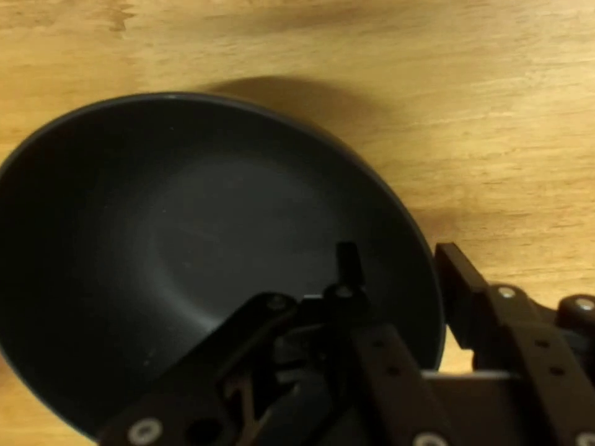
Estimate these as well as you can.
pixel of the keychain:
No keychain visible.
point (114, 75) range from camera (inches):
7.7
camera depth of the black bowl at (213, 210) (inches):
8.1
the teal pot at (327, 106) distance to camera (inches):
Teal pot not visible.
